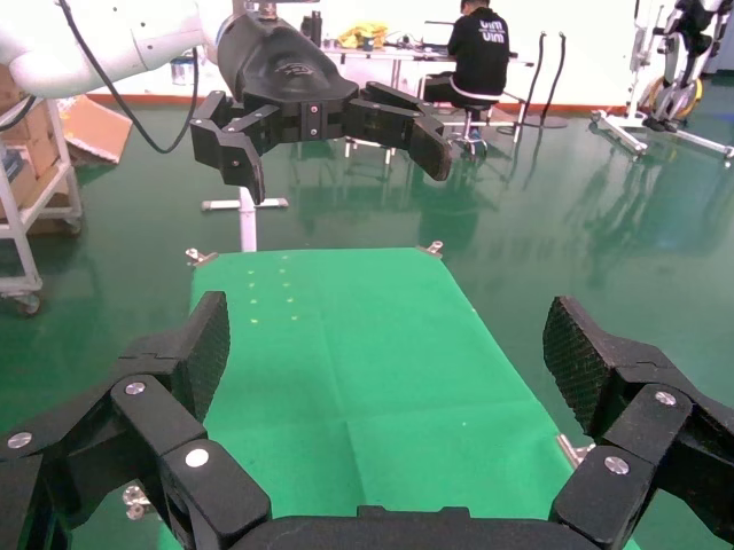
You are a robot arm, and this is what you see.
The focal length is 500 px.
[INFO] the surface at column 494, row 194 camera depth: 352 centimeters
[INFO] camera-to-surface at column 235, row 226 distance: 269 centimeters
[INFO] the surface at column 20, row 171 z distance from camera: 185 centimeters
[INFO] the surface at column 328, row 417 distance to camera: 80 centimeters
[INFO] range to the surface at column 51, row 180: 209 centimeters
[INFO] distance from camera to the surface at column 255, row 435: 76 centimeters
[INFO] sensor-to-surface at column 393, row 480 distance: 70 centimeters
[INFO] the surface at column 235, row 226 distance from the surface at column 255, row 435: 207 centimeters
